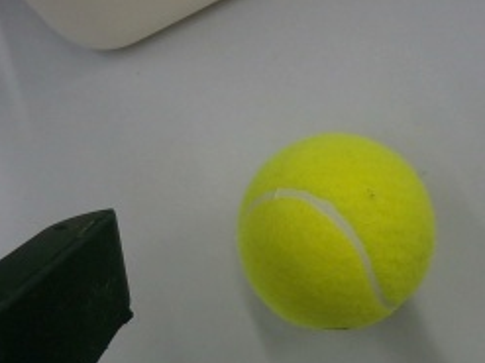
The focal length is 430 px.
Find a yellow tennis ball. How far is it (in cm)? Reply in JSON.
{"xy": [336, 232], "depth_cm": 11.8}
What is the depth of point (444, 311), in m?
0.170
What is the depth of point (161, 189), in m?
0.198
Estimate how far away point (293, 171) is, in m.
0.127
